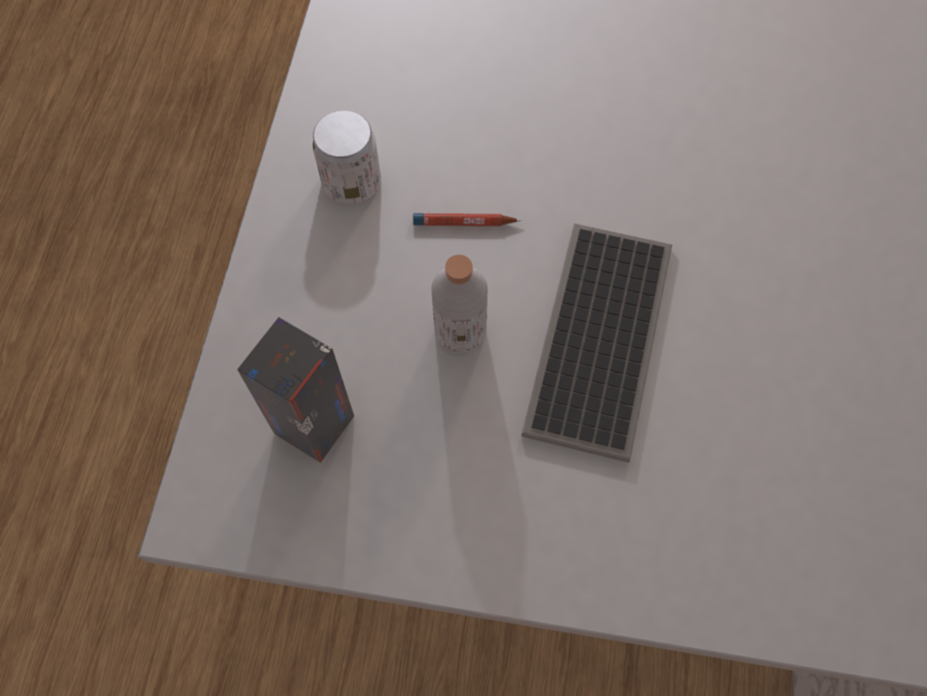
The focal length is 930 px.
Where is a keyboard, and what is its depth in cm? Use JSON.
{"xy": [599, 343], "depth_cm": 114.3}
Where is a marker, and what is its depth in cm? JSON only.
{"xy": [462, 220], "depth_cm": 121.8}
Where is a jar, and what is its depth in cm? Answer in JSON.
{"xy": [346, 157], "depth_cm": 115.5}
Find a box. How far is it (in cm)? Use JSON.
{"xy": [298, 388], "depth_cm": 92.5}
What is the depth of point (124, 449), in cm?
199.4
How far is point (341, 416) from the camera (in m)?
1.078
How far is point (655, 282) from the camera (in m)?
1.175
